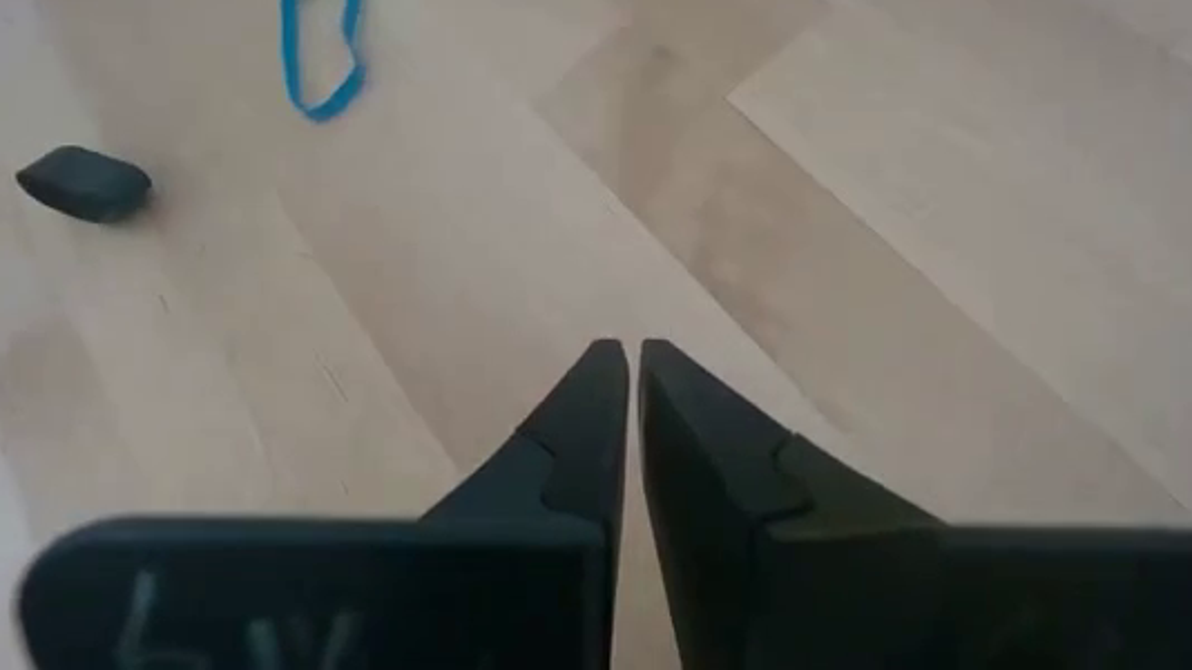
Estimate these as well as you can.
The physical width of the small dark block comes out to 2.5 cm.
